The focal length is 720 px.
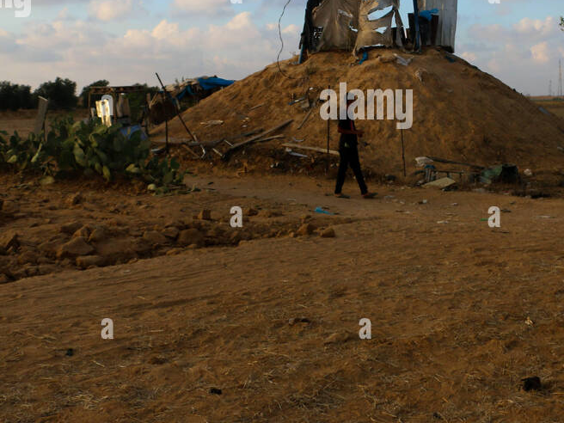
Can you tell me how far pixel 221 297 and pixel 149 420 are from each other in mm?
2420

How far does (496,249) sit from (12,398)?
17.3 ft

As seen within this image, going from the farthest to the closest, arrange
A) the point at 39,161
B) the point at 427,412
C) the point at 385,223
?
the point at 39,161 > the point at 385,223 > the point at 427,412

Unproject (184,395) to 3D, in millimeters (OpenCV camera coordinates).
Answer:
(-539, 1037, 4271)

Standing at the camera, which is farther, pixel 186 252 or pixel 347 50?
pixel 347 50

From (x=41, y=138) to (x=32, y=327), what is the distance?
901 centimetres

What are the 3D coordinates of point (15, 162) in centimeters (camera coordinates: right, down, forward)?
(-501, -96, 1427)

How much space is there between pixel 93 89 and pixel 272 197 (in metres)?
15.9

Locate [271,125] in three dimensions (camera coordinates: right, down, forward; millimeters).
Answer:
(-272, -2277, 19068)

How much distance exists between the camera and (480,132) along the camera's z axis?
17797 mm

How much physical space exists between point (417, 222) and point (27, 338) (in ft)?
20.2

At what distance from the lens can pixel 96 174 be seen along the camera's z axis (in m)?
13.3

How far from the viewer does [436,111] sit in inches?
715

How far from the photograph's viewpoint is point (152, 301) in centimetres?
635

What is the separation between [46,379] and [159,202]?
6.68 metres

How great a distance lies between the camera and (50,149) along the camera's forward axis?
1367cm

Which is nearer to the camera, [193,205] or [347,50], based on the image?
[193,205]

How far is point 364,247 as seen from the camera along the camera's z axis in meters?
8.31

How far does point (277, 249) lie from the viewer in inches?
328

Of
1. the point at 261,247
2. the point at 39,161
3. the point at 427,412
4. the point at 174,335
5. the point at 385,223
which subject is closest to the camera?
the point at 427,412

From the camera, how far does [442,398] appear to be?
4.10 m

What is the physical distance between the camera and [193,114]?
2161 centimetres

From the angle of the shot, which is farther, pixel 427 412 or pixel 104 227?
pixel 104 227
